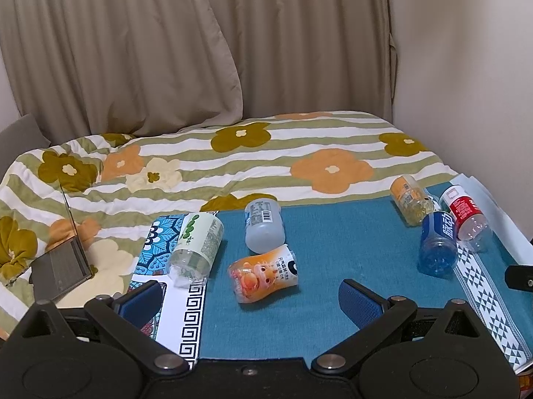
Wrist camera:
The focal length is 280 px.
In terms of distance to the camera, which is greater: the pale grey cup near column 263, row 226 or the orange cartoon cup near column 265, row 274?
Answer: The pale grey cup
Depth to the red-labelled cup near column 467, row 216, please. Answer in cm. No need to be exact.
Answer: 36 centimetres
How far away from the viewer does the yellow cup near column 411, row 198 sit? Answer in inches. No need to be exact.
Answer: 16 inches
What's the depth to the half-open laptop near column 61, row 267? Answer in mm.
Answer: 714 millimetres
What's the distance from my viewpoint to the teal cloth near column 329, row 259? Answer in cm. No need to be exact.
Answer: 41 centimetres
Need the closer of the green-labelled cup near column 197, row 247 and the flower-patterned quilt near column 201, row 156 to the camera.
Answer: The green-labelled cup
